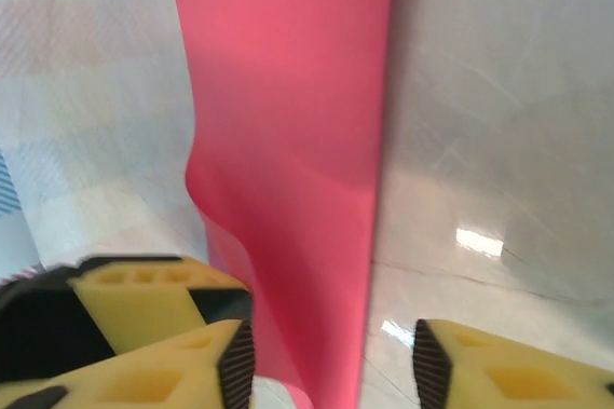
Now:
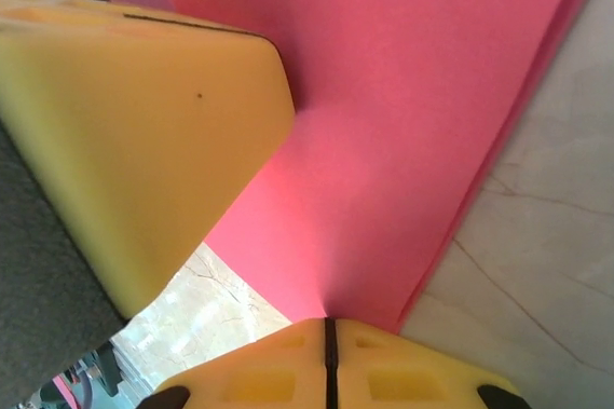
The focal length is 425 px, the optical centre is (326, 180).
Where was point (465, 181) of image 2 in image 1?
[357, 329]
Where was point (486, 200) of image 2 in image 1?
[365, 336]
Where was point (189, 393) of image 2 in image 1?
on the gripper
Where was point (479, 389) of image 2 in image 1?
on the gripper
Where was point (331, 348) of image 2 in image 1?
on the gripper
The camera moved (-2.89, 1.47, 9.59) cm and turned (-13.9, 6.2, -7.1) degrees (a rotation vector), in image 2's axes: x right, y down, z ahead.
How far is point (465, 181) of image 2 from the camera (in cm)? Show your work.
Match in image 1: (357, 329)
Lens distortion: small
Without the rotation = (357, 329) rotated by (13.9, -6.2, 7.1) degrees = (299, 220)
Disparity in x = 299 - 465 = -166 px
Pixels from centre = 299 - 326 = -27 px
Depth = (focal length × move right - pixels from centre × move ahead) / disparity = (425 × (-2.89) - (-27) × 9.59) / (-166) = (-1228.25 - (-258.93)) / (-166) = -969.32 / (-166) = 5.8 cm
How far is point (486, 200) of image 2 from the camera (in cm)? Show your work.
Match in image 1: (365, 336)
Lens distortion: small
Without the rotation = (365, 336) rotated by (13.9, -6.2, 7.1) degrees = (306, 227)
Disparity in x = 306 - 486 = -180 px
Pixels from centre = 306 - 326 = -20 px
Depth = (focal length × move right - pixels from centre × move ahead) / disparity = (425 × (-2.89) - (-20) × 9.59) / (-180) = (-1228.25 - (-191.8)) / (-180) = -1036.45 / (-180) = 5.8 cm
